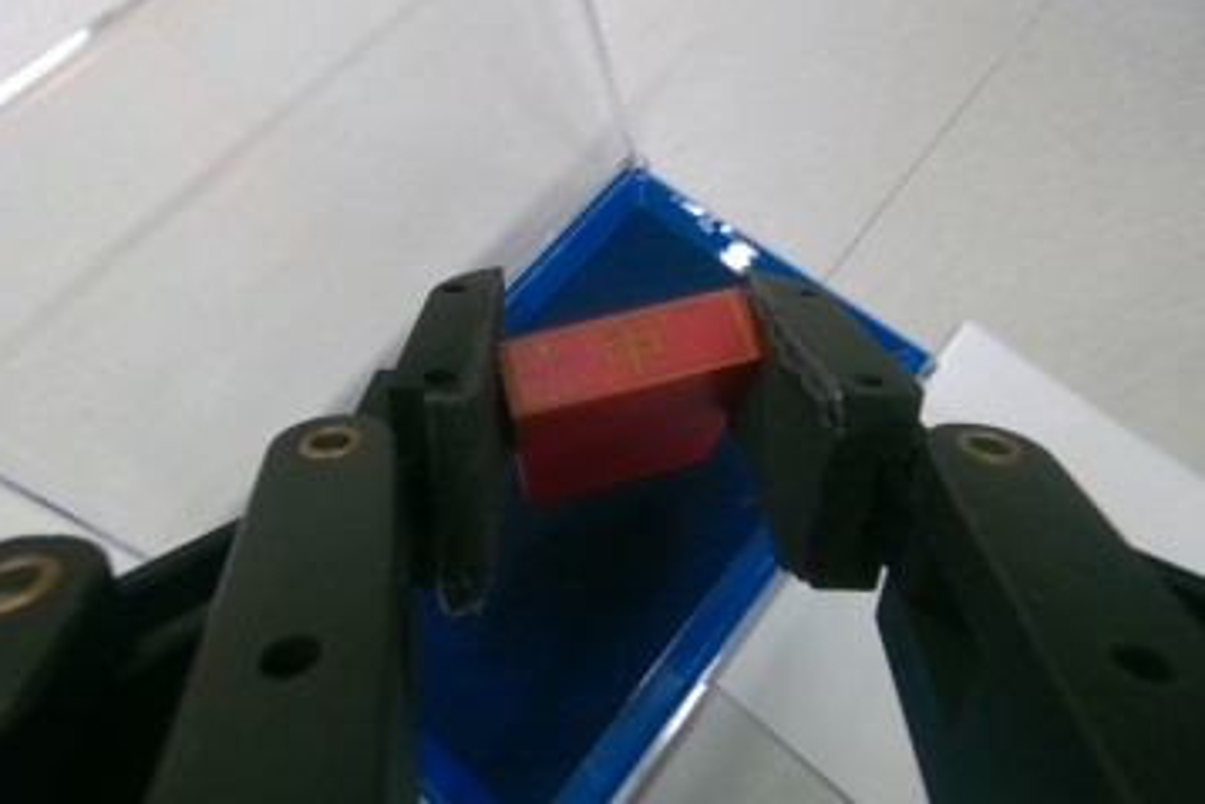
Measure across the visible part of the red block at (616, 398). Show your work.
Real span ≈ 2.9 cm
Opposite edges: (513, 423), (756, 366)
Span in pixels = sqrt((756 - 513)^2 + (423 - 366)^2) = 250 px
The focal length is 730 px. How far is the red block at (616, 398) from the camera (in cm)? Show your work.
Distance = focal length * real span / span in pixels = 730 * 2.9 / 250 = 8.5 cm
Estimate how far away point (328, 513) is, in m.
0.062
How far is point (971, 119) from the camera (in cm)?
20.2
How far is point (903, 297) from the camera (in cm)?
18.1
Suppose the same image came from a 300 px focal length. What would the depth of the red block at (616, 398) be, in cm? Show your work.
Distance = focal length * real span / span in pixels = 300 * 2.9 / 250 = 3.5 cm
